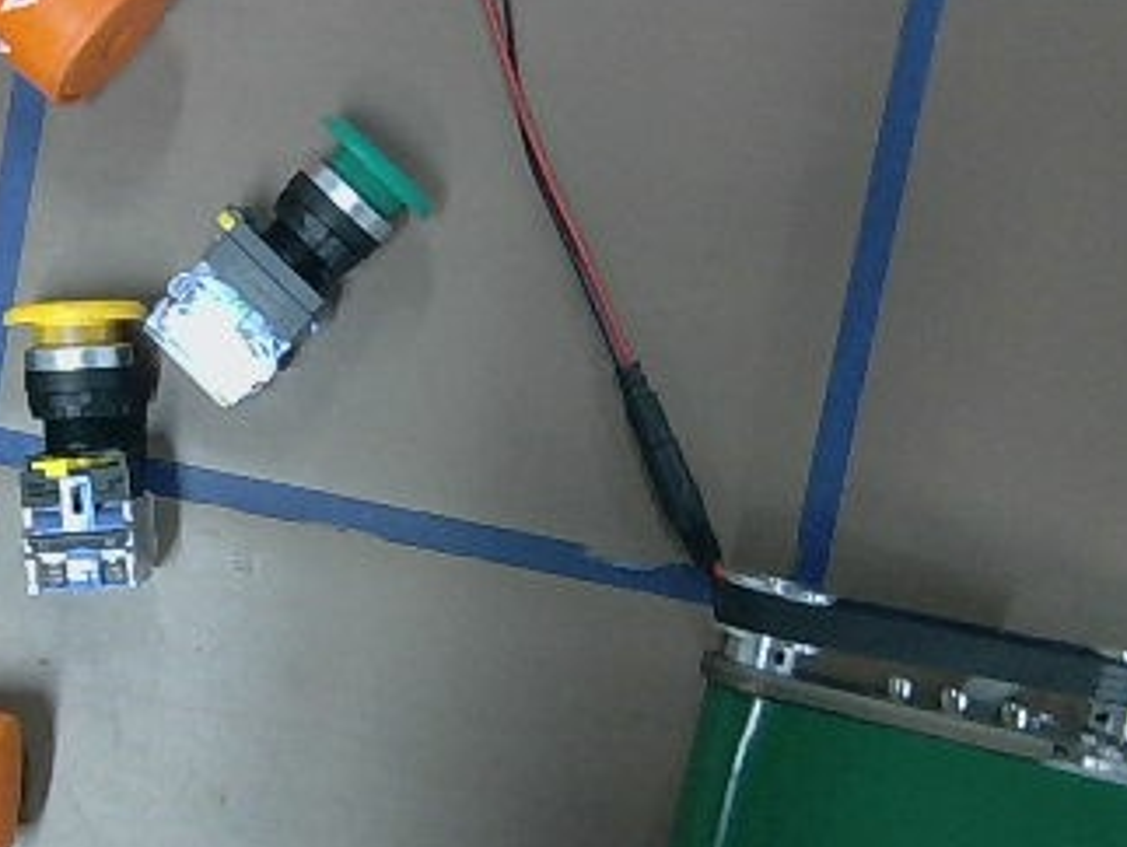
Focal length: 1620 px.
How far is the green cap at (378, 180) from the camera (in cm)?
42.1
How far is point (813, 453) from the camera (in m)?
0.455
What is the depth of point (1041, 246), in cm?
45.3
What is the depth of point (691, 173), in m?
0.453
